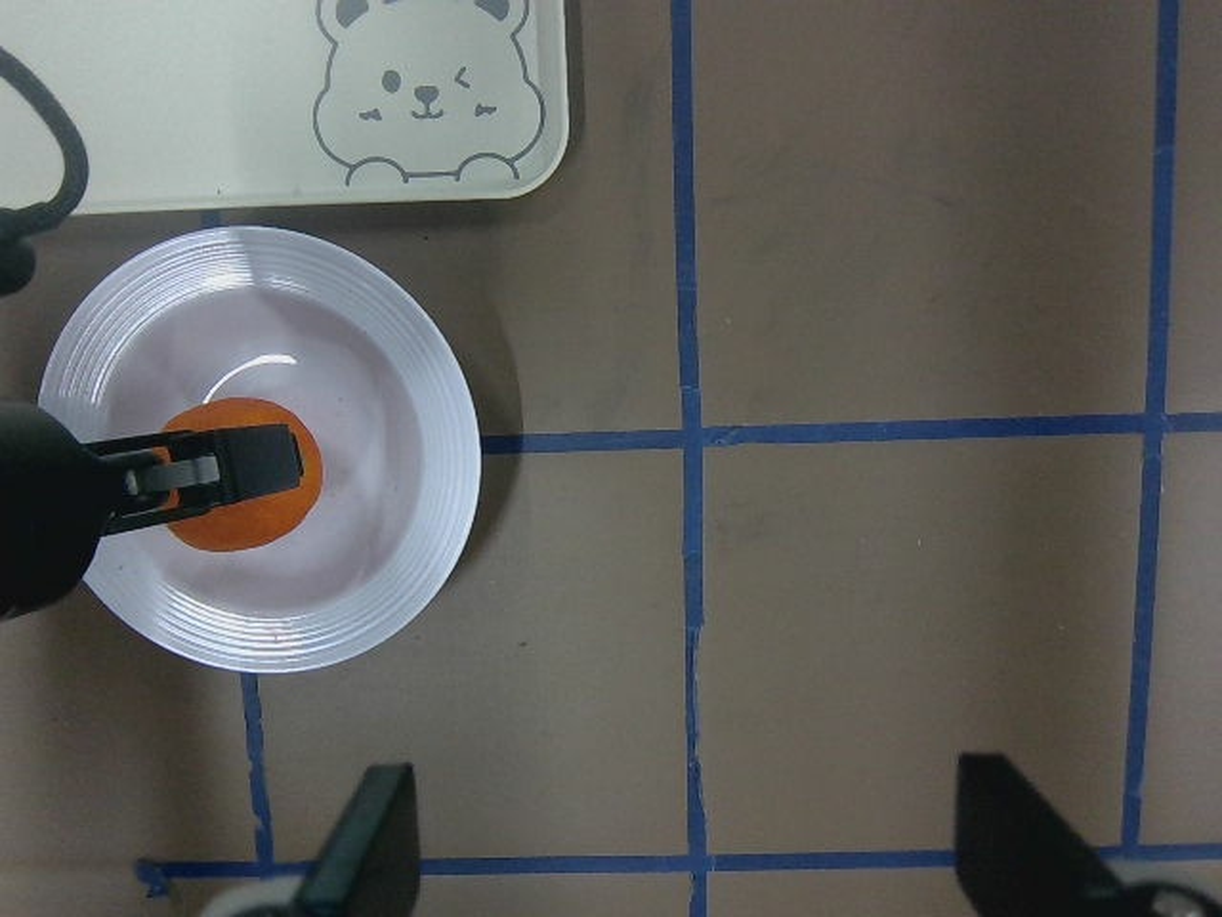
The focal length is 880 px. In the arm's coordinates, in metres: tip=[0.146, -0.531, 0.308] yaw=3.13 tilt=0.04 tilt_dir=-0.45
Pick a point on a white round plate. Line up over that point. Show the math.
White round plate: pixel (277, 316)
Going straight down, the gripper lands at: (662, 524)
Gap right in the image ≈ -0.189 m
Gap up in the image ≈ 0.112 m
Image right, in the arm's axes = (cos(yaw), sin(yaw)) = (cos(3.13), sin(3.13)) = (-1.000, 0.012)
Image up, in the arm's axes = (-sin(yaw), cos(yaw)) = (-0.012, -1.000)
Move = gap right × image right + gap up × image up = -0.189 × (-1.000, 0.012) + 0.112 × (-0.012, -1.000) = (0.188, -0.114) m
Goal = tip + move = (0.146, -0.531) + (0.188, -0.114) = (0.334, -0.645) m
Distance to move = √(0.188² + (-0.114)²) = 0.220 m
Lined up to begin with (within 0.02 m)? 0.220 ≥ 0.02, so no
